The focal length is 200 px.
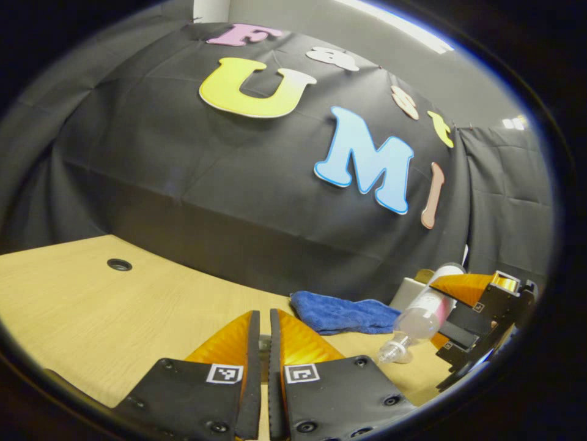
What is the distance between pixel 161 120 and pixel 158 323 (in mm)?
591

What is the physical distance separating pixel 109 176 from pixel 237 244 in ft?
1.539

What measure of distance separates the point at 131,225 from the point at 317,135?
639mm

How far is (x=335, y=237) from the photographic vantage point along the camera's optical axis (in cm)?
56.5

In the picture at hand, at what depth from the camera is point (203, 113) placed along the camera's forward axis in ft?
1.481

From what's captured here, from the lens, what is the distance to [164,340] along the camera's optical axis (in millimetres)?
166

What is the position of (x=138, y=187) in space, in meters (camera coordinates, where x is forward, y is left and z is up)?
(0.411, 0.424, 0.110)

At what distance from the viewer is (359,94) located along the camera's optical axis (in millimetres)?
618

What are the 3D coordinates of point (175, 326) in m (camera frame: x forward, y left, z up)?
(0.208, 0.166, -0.179)

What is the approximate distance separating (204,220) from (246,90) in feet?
1.609

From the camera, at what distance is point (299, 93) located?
53.8cm

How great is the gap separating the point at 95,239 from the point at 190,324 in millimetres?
411

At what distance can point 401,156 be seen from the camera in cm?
64.7

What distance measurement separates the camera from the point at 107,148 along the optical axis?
36.0cm

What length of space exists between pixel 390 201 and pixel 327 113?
1.300 ft

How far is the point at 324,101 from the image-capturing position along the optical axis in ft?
1.874

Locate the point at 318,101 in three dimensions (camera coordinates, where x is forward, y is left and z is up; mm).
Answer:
(565, -108, 469)

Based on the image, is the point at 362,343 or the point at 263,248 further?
the point at 263,248

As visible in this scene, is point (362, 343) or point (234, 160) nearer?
point (362, 343)

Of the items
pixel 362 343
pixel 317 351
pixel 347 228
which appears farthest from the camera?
pixel 347 228

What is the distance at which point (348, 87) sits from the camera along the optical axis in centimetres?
60.8

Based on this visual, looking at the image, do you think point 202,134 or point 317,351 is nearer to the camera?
point 317,351

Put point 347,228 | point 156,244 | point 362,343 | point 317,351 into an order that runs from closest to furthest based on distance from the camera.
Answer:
point 317,351, point 362,343, point 156,244, point 347,228
